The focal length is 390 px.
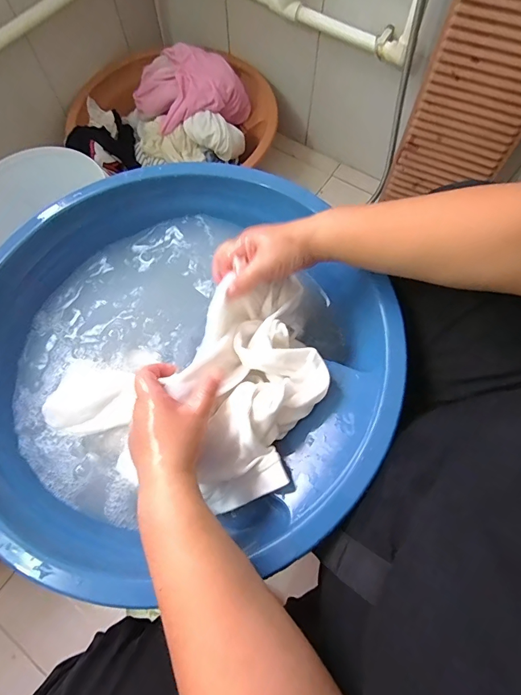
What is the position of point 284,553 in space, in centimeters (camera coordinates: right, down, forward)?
(2.1, 17.6, 33.1)

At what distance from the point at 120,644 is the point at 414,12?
95.5 cm

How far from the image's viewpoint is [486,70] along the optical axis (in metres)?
0.638

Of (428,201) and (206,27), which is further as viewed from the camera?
(206,27)

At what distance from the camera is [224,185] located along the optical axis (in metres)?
0.515

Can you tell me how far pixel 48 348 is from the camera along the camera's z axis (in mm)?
489

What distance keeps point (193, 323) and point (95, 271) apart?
0.164m

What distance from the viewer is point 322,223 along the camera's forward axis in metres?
0.371

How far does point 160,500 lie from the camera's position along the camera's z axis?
30.6cm

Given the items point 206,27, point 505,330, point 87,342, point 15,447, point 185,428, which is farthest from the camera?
point 206,27

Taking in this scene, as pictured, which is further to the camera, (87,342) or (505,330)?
(87,342)

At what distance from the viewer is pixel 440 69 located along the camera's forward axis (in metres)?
0.661

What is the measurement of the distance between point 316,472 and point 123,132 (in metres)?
0.970

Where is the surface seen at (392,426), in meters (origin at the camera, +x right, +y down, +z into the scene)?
(0.126, 0.075, 0.371)

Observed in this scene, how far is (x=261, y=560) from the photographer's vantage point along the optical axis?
331 mm

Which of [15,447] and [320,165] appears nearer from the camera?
[15,447]

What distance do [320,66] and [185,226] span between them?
0.635m

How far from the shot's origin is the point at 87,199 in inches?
19.83

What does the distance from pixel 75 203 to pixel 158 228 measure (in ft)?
0.356

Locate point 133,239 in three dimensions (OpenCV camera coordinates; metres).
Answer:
(-0.180, -0.154, 0.554)

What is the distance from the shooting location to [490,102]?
667 millimetres

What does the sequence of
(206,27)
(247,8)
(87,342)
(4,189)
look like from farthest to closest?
(206,27)
(247,8)
(4,189)
(87,342)

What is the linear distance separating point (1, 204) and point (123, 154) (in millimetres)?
316
